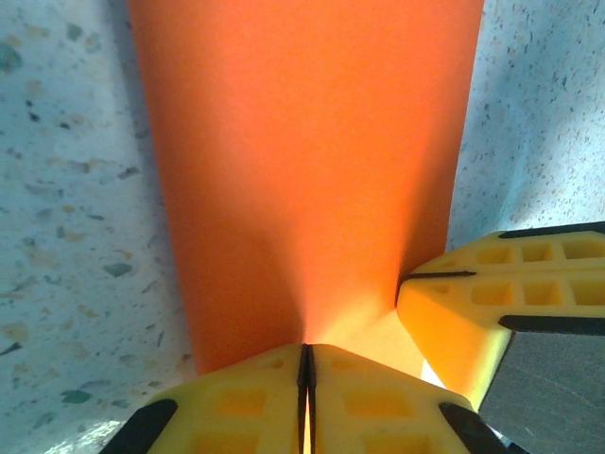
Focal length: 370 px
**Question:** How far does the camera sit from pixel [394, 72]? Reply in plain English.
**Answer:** Depth: 87mm.

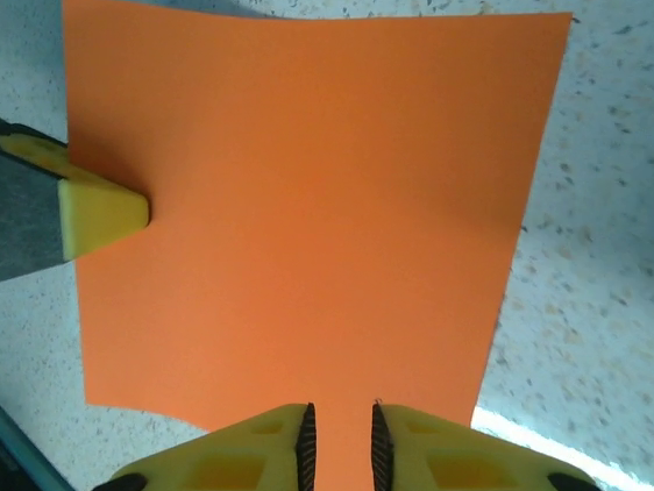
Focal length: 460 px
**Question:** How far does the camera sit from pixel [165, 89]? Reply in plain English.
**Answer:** Depth: 201mm.

